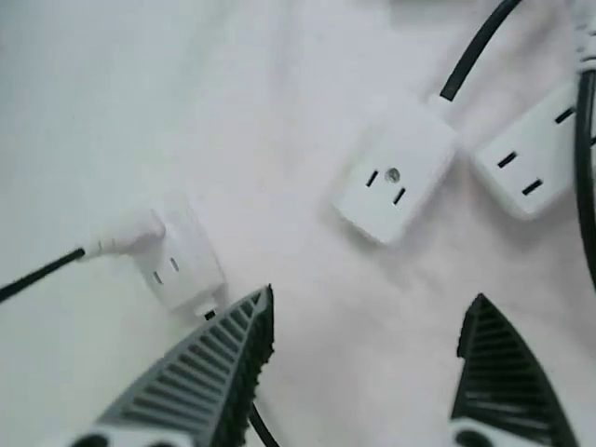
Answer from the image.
Q: At what distance from the camera does the two-slot block at (526, 168) appear? [inches]
A: 5.8 inches.
Q: Estimate the distance that separates the spot at (493, 79) and the three-hole socket block at (391, 178). [inches]
A: 2.2 inches.
Q: Work out how far the two-slot block at (526, 168) is from the spot at (223, 280). [inches]
A: 5.4 inches.
Q: The spot at (435, 412) is how far from the camera? [inches]
A: 7.1 inches.
Q: Is the spot at (232, 157) located more distant from the camera compared to the spot at (453, 248)?
A: Yep.
Q: The three-hole socket block at (391, 178) — depth? [inches]
A: 6.4 inches.
